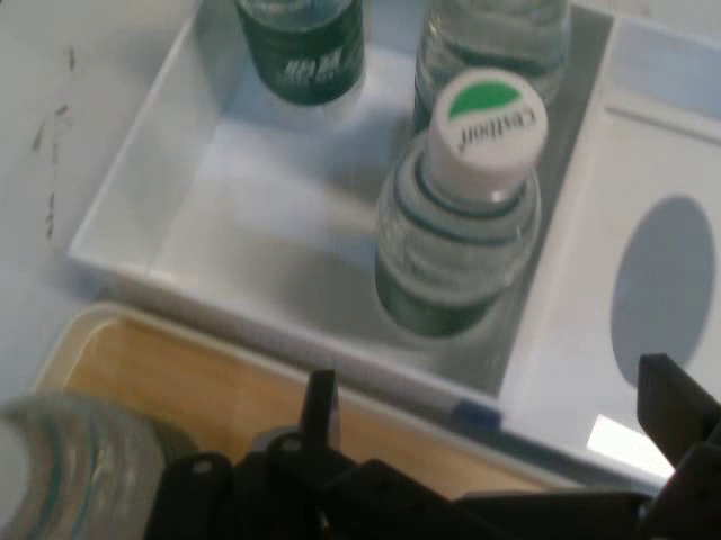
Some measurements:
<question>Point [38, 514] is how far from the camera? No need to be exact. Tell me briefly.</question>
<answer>Roughly 18cm.</answer>
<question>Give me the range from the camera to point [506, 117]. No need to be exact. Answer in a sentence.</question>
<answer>That's 19cm.</answer>
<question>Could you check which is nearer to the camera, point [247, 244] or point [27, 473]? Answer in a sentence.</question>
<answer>Point [27, 473] is in front.</answer>
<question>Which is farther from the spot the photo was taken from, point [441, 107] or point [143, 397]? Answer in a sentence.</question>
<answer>Point [143, 397] is more distant.</answer>
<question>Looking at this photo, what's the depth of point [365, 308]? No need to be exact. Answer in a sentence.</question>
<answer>The depth is 36cm.</answer>
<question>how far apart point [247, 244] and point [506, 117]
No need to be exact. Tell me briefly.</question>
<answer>Approximately 21cm.</answer>
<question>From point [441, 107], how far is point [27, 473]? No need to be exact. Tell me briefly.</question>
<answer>Looks like 15cm.</answer>
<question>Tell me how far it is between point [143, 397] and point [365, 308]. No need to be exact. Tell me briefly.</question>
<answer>About 12cm.</answer>
